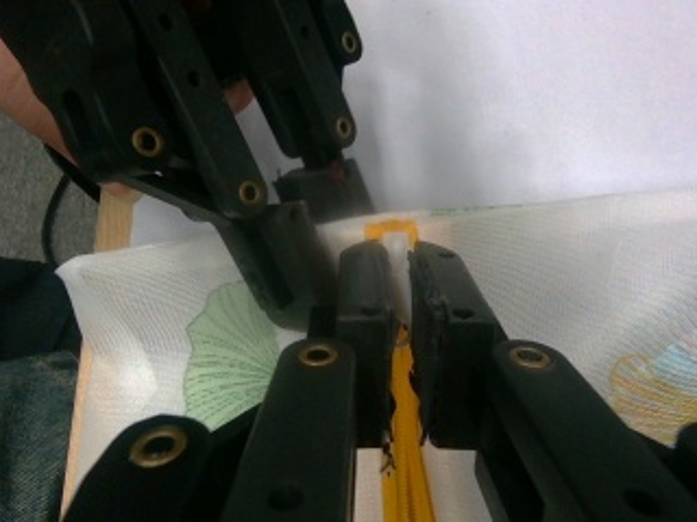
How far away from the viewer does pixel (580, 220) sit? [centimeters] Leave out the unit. 15.7
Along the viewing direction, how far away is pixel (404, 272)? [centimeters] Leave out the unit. 9.7
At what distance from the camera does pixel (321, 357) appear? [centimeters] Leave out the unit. 7.1
